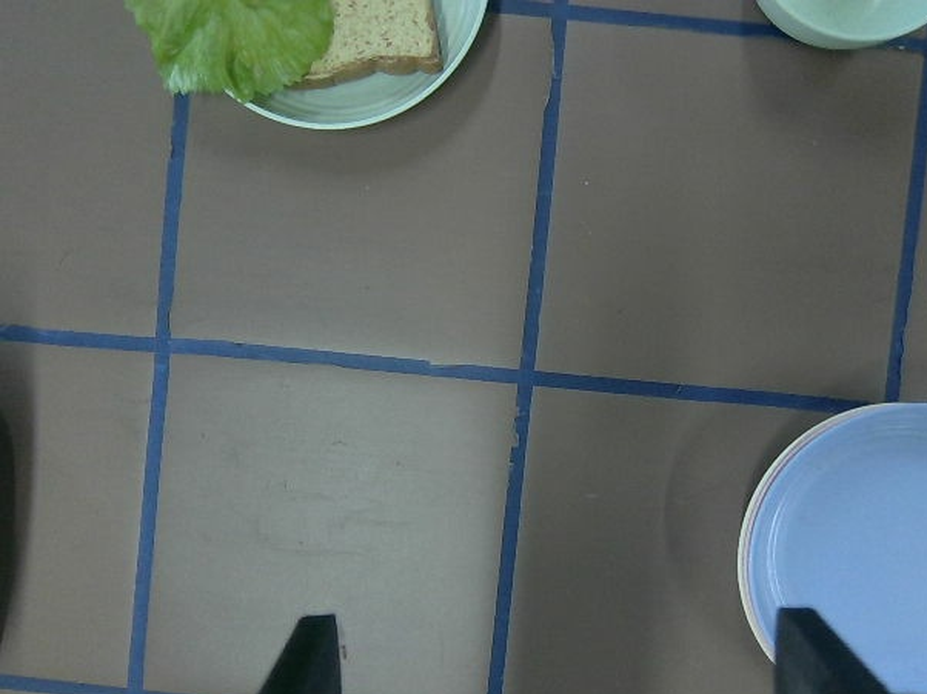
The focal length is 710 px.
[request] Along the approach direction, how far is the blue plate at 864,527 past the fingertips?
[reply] Roughly 305 mm.
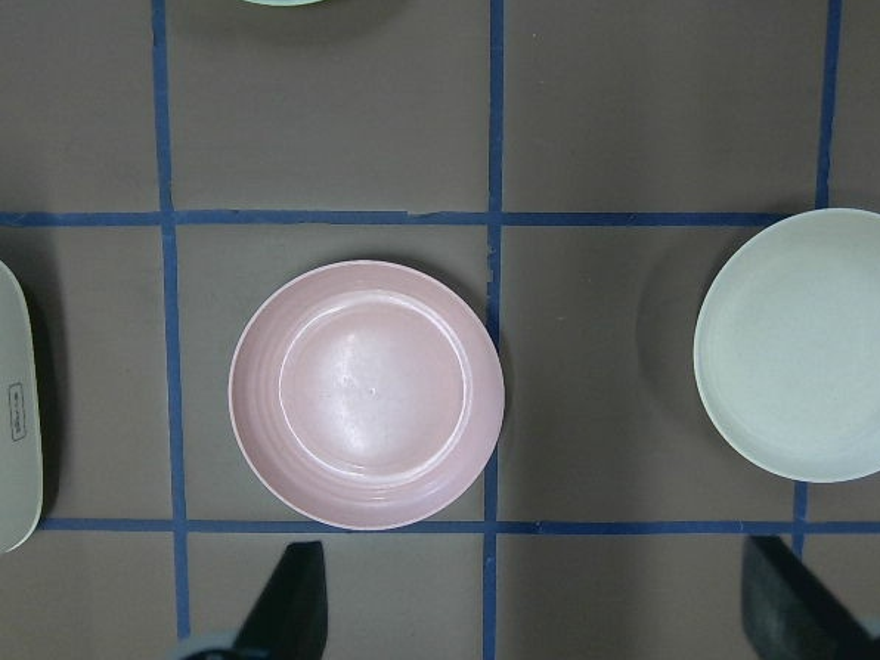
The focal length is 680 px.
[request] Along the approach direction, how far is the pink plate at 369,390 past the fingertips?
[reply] Roughly 363 mm.
